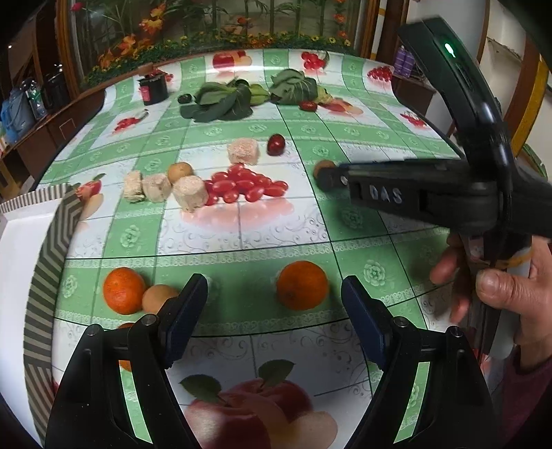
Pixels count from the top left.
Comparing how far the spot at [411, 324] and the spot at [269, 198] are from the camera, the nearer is the spot at [411, 324].
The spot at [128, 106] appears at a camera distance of 0.34 m.
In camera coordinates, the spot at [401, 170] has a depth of 0.09 m.
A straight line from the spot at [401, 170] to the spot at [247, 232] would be 0.12 m long.
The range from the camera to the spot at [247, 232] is 0.16 m.
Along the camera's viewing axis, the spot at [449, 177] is 0.06 m out.
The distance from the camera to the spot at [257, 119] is 0.28 m.
